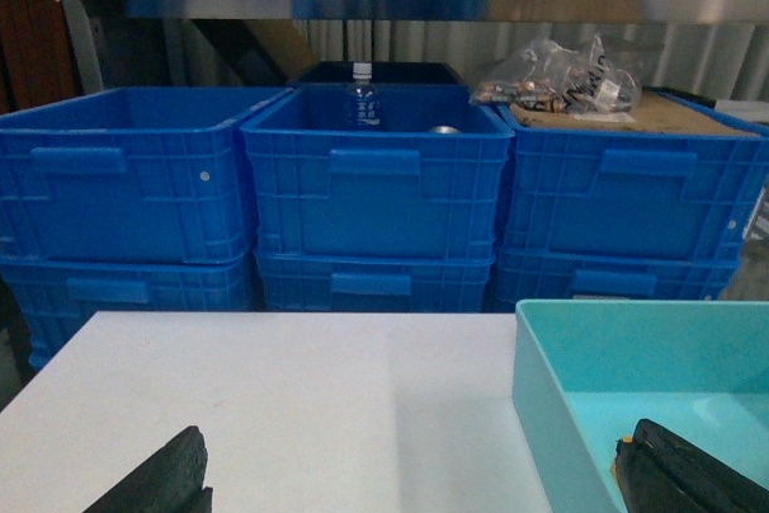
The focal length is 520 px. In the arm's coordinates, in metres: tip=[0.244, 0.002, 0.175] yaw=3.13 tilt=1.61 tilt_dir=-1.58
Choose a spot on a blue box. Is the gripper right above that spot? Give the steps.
Blue box: pixel (552, 382)
Where the gripper would land: below the picture
Error right in the picture ≈ 0.117 m
Error up in the picture ≈ 0.214 m
Picture right, in the arm's axes = (cos(yaw), sin(yaw)) = (cos(3.13), sin(3.13)) = (-1.000, 0.012)
Picture up, in the arm's axes = (-sin(yaw), cos(yaw)) = (-0.012, -1.000)
Move = error right · picture right + error up · picture up = 0.117 · (-1.000, 0.012) + 0.214 · (-0.012, -1.000) = (-0.120, -0.213) m
Goal = tip + move = (0.244, 0.002) + (-0.120, -0.213) = (0.124, -0.211) m
Distance to move = √((-0.120)² + (-0.213)²) = 0.244 m
Lined up (within 0.02 m)? 0.244 ≥ 0.02, so no
